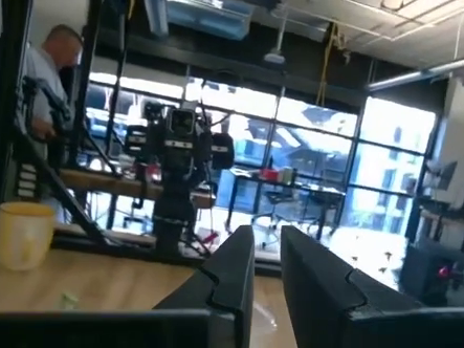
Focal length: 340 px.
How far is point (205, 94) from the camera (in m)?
4.407
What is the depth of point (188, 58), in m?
4.313
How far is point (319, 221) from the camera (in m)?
4.420
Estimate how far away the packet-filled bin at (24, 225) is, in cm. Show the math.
Actual size ≈ 11.5 cm
Opposite edges: (22, 269), (26, 202)
Size in the image = √((26 - 22)² + (269 - 202)²) = 67 px
Depth = focal length × actual size / size in the image = 340 × 11.5 / 67 = 58.4 cm
